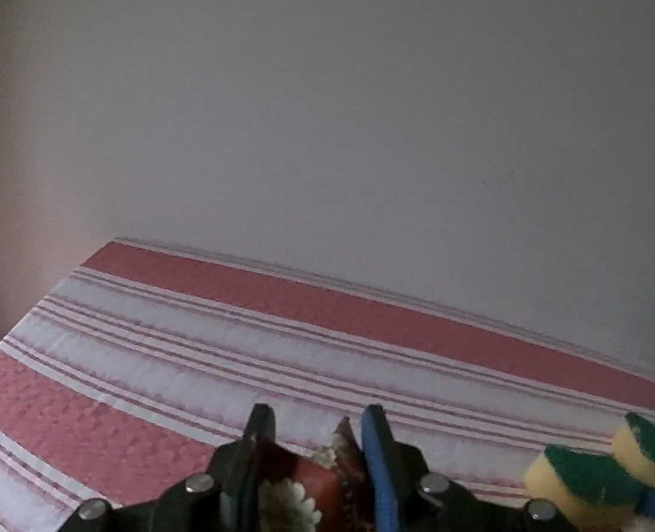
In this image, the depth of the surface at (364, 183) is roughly 277 millimetres.
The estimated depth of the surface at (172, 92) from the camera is 258 millimetres.
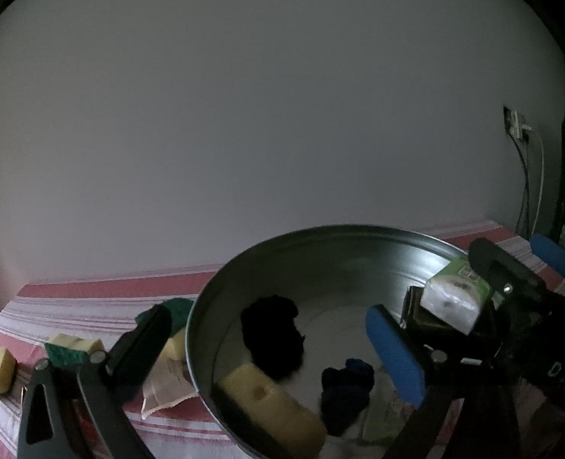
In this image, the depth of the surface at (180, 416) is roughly 129 millimetres.
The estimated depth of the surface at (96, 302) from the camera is 265 millimetres.
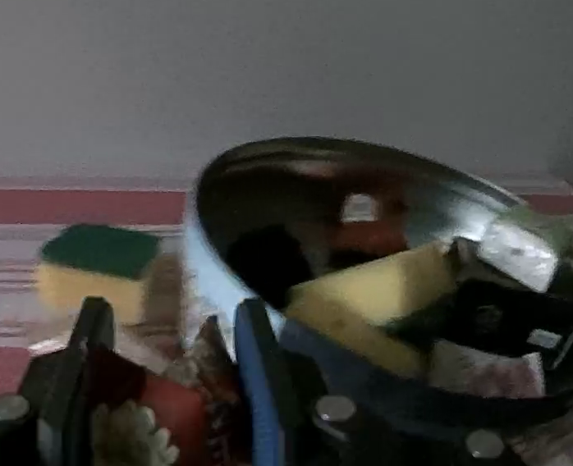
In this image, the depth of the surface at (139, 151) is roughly 386 millimetres.
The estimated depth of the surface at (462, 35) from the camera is 457 millimetres.
